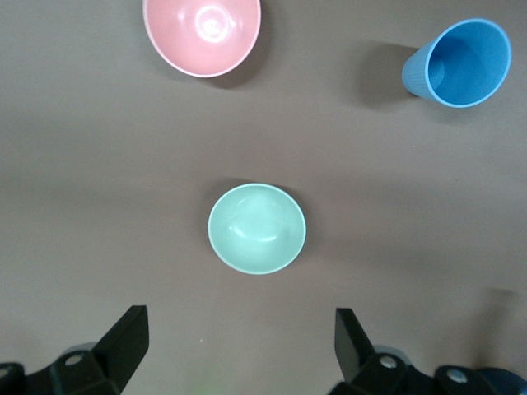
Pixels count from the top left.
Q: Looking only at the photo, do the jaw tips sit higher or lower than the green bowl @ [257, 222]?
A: Lower.
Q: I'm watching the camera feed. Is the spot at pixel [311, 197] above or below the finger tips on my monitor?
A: Above.
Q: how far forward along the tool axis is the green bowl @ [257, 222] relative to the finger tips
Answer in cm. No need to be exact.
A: 32 centimeters.
